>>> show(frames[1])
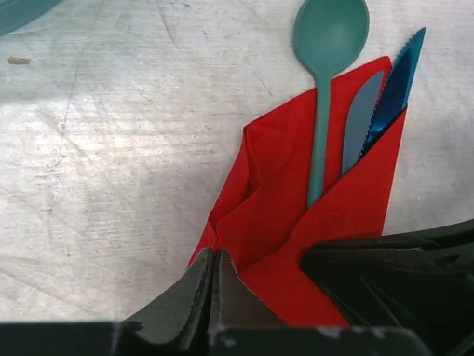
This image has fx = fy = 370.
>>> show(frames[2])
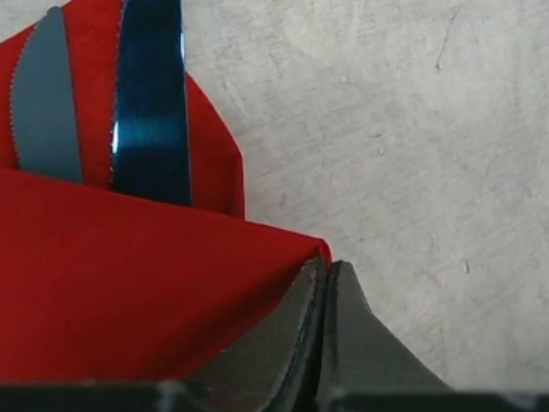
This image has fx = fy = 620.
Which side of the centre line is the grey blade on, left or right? left
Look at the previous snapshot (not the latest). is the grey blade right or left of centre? right
